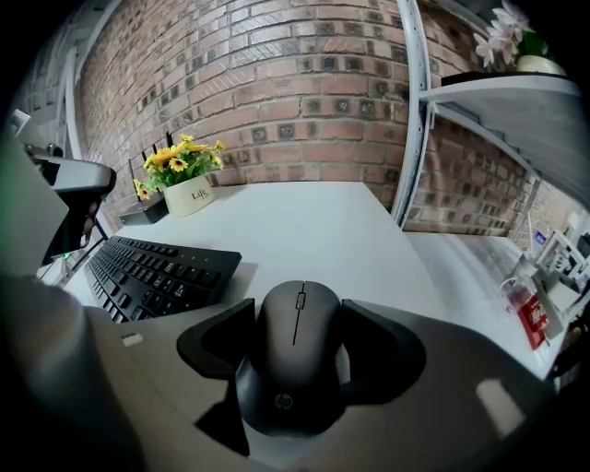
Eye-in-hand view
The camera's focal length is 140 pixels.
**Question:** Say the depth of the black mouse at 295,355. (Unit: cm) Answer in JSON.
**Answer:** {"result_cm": 6.4}

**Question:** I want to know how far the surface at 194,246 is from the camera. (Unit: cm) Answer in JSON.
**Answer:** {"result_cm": 18.9}

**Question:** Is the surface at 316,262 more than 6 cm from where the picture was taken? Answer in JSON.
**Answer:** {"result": true}

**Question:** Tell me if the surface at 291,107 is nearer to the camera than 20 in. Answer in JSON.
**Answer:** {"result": true}

